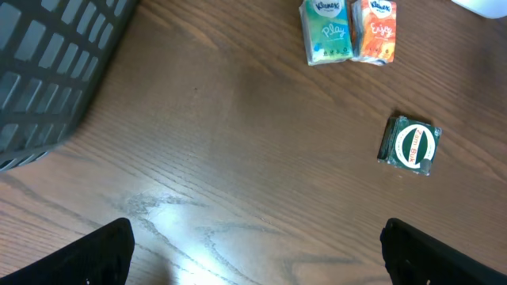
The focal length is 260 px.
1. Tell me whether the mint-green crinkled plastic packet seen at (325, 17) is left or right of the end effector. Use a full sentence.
To grasp the mint-green crinkled plastic packet seen at (325, 17), the jaws have to slide right.
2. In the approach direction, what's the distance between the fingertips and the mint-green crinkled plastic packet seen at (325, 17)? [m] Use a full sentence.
The forward distance from the fingertips along the gripper's pointing direction to the mint-green crinkled plastic packet seen at (325, 17) is 0.26 metres.
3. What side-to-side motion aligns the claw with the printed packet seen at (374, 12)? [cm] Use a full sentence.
The sideways correction needed to align the end effector with the printed packet seen at (374, 12) is 14 centimetres right.
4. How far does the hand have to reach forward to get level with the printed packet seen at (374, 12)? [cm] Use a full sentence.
To be level with the printed packet seen at (374, 12), the gripper must still advance 27 centimetres.
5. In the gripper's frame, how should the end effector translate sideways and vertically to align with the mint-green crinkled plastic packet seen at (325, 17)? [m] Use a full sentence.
In the tool frame, pointing the fingers straight at the mint-green crinkled plastic packet seen at (325, 17) calls for a shift of 0.08 metres right and 0.07 metres up.
